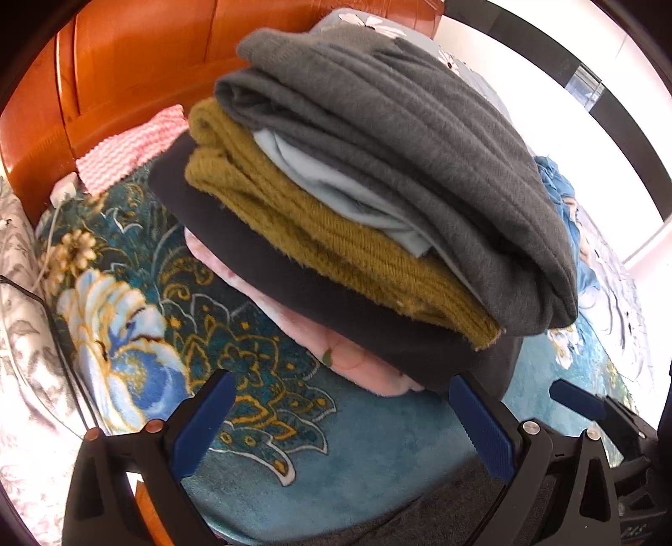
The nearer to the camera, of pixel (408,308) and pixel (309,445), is pixel (408,308).
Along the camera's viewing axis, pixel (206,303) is 8.6 inches out.
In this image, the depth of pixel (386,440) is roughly 8.0 inches.
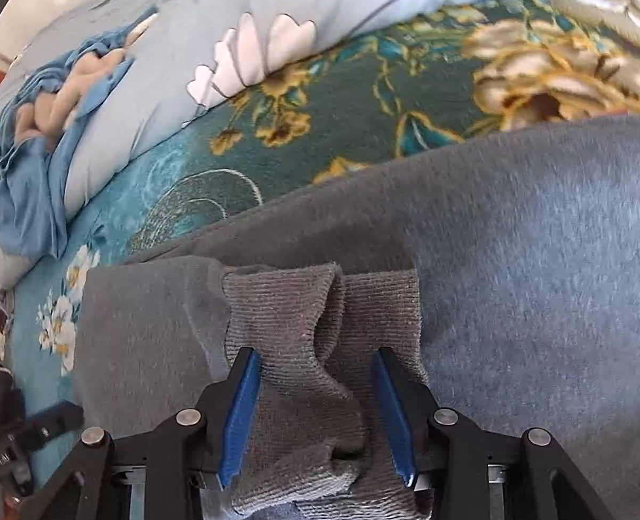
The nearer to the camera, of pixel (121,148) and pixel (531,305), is pixel (531,305).
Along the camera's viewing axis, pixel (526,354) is 4.2 inches out.
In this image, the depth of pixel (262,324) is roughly 4.8 inches.
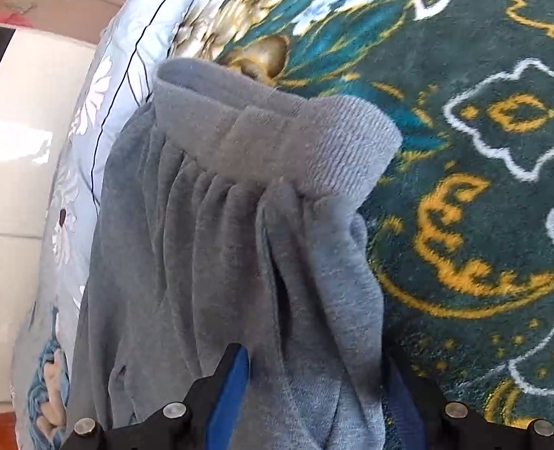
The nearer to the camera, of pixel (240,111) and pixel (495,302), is pixel (495,302).
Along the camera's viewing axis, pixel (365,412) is 3.9 inches out.
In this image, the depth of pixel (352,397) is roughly 4.0 inches.
